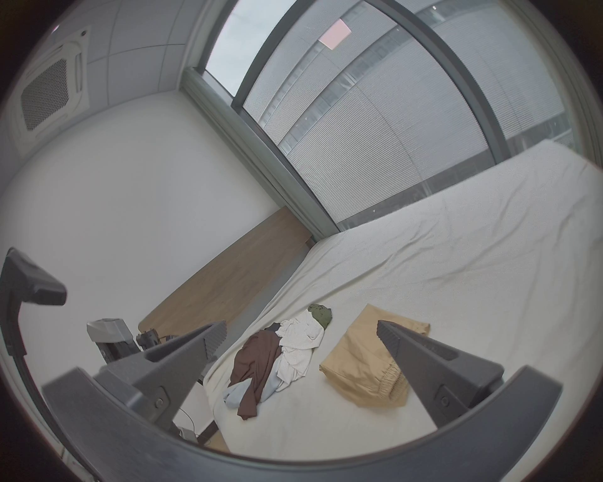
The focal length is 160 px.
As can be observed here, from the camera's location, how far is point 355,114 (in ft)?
2.948

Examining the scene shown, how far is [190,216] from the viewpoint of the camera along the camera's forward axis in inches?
41.50

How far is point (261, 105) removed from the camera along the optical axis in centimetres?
118.0

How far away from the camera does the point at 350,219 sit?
1.387m

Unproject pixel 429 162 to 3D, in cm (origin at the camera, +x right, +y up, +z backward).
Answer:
(83.3, 51.5, -81.8)

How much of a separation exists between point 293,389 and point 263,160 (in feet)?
4.898

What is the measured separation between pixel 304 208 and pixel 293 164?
1.380 feet

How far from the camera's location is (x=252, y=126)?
4.190 ft

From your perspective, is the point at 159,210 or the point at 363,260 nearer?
the point at 363,260

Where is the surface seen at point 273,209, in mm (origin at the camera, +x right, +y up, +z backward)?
(-263, 309, -1528)

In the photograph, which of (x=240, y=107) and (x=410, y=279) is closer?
(x=410, y=279)

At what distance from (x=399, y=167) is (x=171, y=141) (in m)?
1.874

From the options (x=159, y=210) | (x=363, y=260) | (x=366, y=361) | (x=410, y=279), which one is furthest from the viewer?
(x=159, y=210)

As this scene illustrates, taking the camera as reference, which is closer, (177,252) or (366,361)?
(366,361)

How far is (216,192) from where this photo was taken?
4.039 ft

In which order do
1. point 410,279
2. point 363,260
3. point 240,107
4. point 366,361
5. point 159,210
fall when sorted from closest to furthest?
point 366,361 < point 410,279 < point 363,260 < point 159,210 < point 240,107

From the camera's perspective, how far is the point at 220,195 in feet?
4.074

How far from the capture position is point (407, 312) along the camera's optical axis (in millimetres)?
390

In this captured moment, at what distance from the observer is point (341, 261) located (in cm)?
93.1

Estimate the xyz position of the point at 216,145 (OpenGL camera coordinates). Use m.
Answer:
(-0.823, 0.940, -1.333)

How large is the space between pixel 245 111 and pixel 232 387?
2.049 meters

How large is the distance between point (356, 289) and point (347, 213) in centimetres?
87.8

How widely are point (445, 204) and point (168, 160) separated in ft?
6.321
